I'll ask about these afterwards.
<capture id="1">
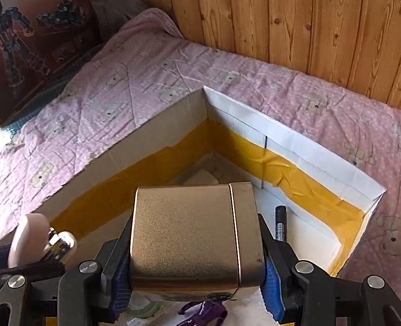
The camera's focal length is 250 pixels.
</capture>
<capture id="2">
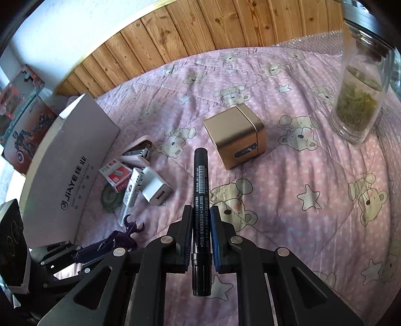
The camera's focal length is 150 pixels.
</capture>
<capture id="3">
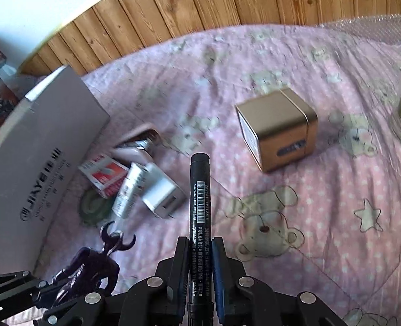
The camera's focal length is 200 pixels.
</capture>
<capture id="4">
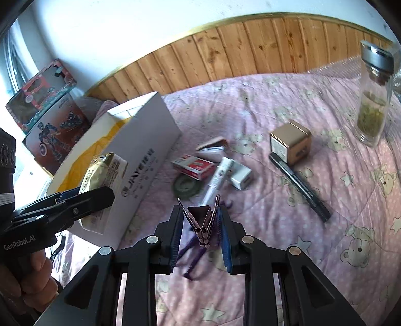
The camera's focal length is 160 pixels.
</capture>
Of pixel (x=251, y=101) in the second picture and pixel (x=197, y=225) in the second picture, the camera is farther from pixel (x=251, y=101) in the second picture.
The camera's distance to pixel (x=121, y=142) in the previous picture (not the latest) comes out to 8.8 inches.
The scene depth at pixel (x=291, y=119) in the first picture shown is 15.5 inches.
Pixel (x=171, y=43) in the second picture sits 14.0 inches from the camera.
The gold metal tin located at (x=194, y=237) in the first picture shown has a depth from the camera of 3.7 inches.
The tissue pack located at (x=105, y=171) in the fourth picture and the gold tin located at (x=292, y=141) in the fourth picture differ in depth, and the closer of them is the tissue pack.
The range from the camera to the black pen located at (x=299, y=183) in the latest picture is 7.1 inches.
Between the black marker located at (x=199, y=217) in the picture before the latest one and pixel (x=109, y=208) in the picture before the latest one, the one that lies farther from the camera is pixel (x=109, y=208) in the picture before the latest one.
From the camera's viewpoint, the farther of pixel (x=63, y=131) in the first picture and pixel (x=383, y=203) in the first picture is pixel (x=63, y=131) in the first picture.
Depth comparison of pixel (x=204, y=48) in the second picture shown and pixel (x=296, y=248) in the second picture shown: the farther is pixel (x=204, y=48) in the second picture shown.
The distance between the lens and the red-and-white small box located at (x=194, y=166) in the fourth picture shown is 9.9 inches.
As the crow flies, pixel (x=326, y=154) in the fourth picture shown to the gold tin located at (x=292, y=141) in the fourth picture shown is 3.2 inches.
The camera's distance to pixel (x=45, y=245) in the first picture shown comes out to 5.7 inches.
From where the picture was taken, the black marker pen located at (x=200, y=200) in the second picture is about 4.7 inches away.
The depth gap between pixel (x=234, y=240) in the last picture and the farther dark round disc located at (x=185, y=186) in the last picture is 7.0 inches.
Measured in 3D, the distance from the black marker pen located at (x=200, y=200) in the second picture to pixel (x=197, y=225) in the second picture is 0.8 inches.
